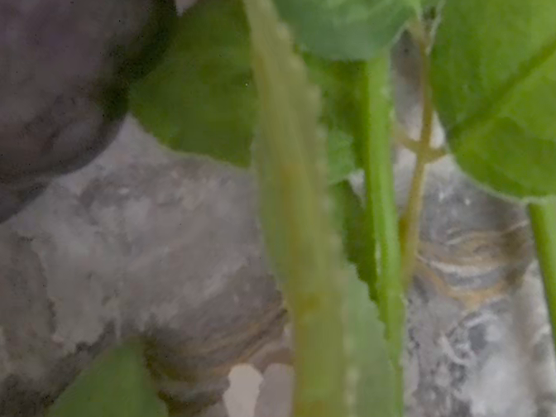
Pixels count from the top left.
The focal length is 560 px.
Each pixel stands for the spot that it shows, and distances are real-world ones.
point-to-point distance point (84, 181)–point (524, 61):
75 millimetres
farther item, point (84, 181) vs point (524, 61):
Point (84, 181)
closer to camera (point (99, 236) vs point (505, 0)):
Point (505, 0)
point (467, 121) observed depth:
75 millimetres
